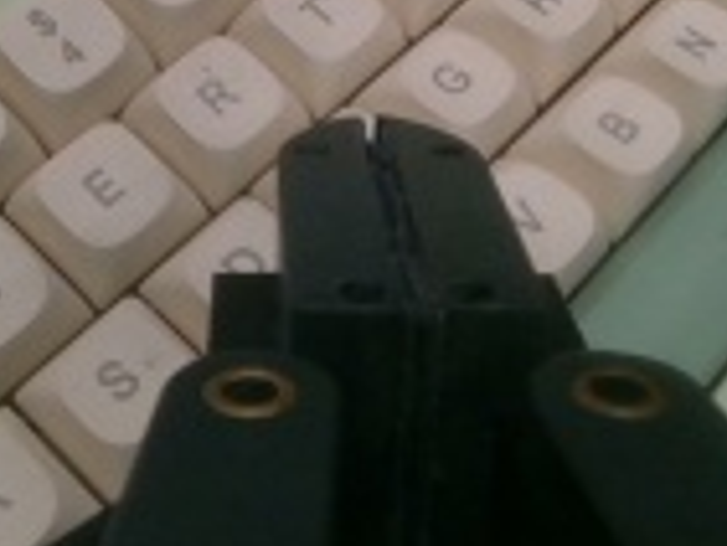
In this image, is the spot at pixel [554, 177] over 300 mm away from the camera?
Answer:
no
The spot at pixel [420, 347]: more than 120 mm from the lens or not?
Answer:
no
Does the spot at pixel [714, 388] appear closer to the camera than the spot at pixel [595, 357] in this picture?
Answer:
no
